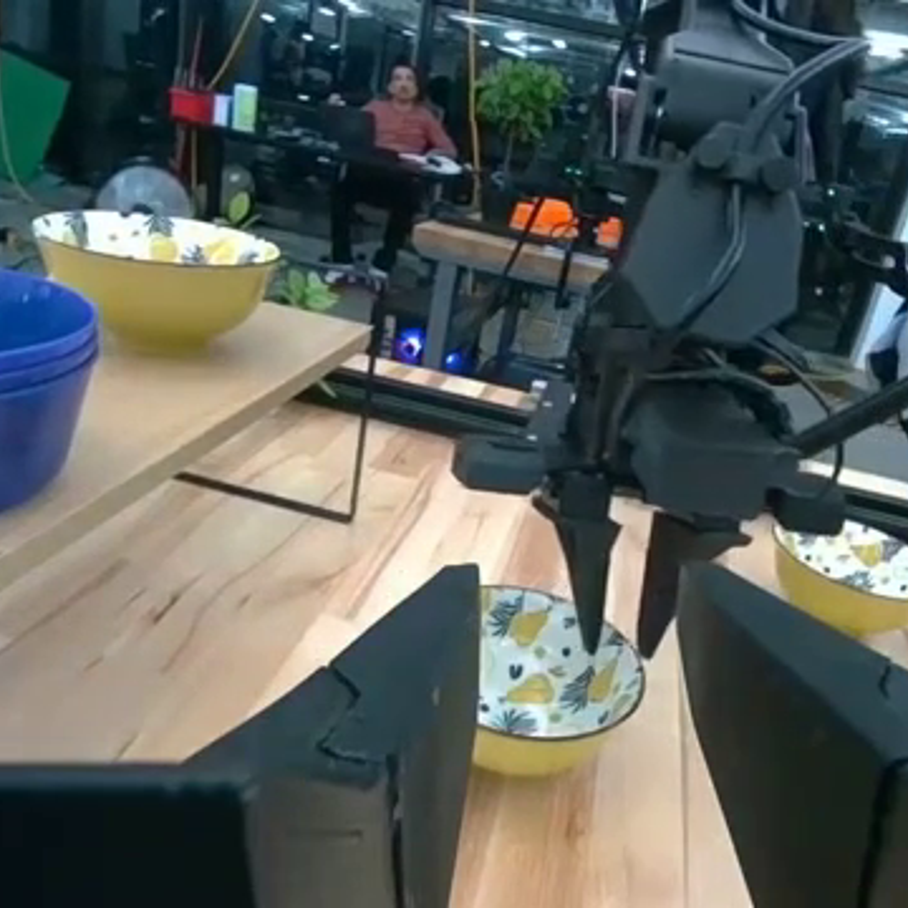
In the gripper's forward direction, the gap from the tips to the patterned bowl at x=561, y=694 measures 11.2 in.
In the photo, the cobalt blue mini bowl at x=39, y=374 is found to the left of the gripper.
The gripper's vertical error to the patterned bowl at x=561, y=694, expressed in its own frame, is 8.6 in down.
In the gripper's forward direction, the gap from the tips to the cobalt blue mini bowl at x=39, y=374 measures 5.8 in.
